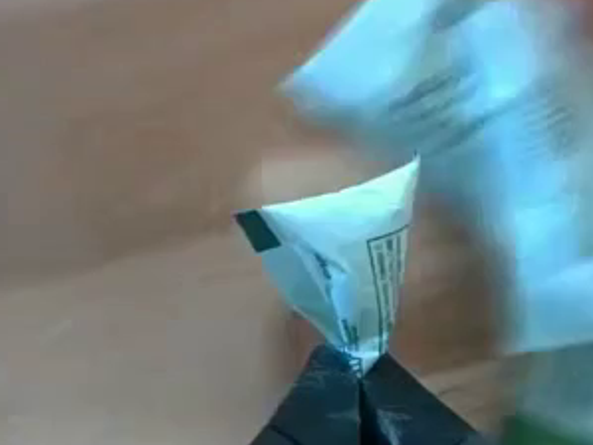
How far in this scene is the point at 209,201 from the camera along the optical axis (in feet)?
0.372

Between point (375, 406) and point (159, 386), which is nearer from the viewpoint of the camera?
point (375, 406)

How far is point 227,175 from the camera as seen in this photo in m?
0.114

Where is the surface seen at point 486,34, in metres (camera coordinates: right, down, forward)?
(0.033, -0.033, 0.115)

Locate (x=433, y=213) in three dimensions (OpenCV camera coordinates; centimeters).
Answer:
(2.6, -0.2, 12.2)

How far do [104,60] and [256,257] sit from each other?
42mm

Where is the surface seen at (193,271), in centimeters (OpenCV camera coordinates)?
(-1.8, 0.9, 11.3)

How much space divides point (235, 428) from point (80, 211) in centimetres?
4.7

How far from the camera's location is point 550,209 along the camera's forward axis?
11.5cm

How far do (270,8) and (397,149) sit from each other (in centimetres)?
3.3

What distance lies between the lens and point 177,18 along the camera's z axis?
111 millimetres

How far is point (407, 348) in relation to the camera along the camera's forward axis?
122mm

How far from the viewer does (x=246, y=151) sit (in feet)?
0.375

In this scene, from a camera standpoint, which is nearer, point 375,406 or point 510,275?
point 375,406

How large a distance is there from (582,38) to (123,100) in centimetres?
8.7

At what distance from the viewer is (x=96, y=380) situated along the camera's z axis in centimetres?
11.0

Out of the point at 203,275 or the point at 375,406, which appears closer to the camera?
the point at 375,406

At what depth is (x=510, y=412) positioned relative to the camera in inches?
4.91

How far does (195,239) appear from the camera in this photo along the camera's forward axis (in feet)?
0.371

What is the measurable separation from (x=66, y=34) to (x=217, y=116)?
0.091ft

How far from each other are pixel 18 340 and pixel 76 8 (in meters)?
0.056
